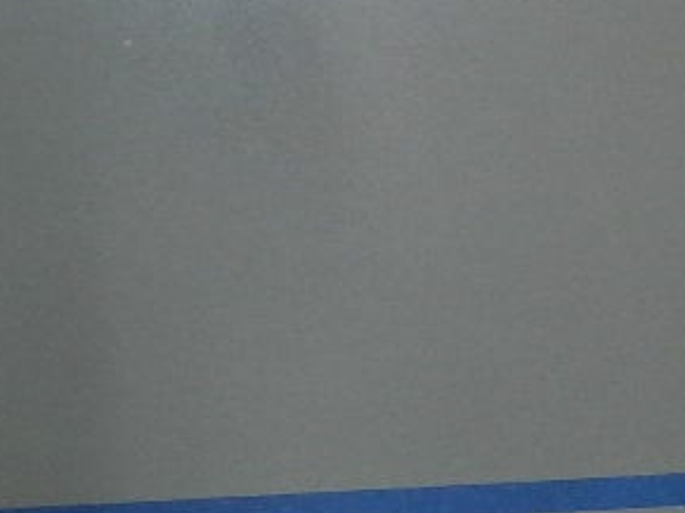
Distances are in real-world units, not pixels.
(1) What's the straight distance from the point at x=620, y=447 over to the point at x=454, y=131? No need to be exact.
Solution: 11 centimeters.
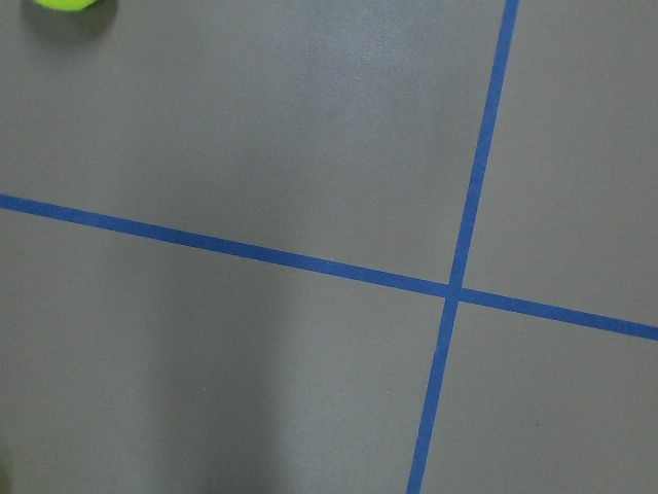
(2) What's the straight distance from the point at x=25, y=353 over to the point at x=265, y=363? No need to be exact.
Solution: 17 centimeters.
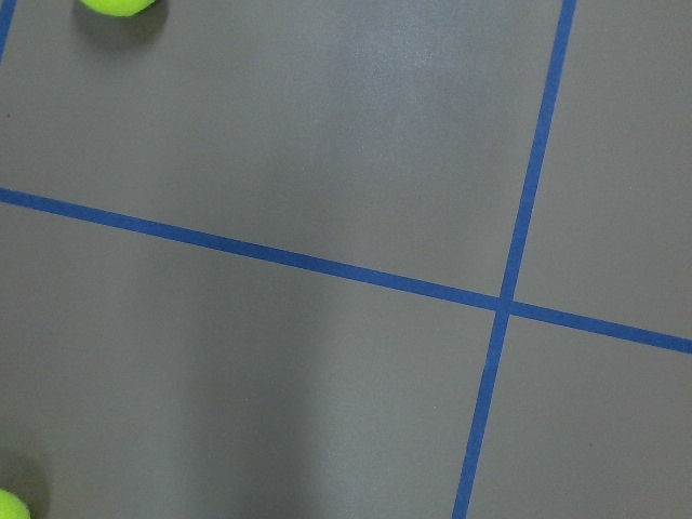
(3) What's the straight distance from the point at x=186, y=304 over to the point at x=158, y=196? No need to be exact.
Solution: 8 centimeters.
